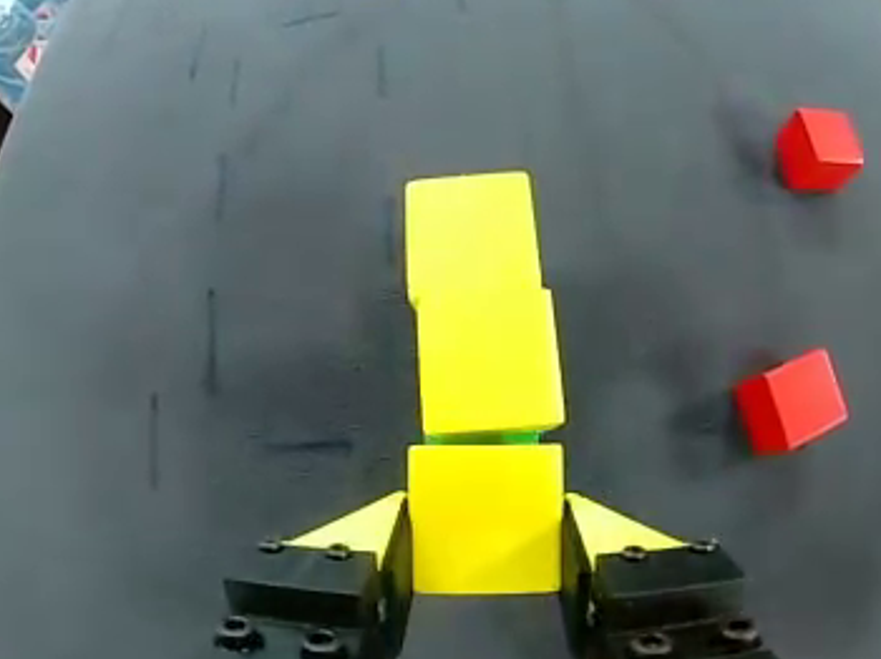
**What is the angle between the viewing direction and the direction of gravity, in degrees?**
roughly 16°

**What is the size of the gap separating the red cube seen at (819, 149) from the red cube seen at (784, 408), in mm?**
roughly 86 mm

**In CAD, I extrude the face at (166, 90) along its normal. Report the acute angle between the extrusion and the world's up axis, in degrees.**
roughly 0°

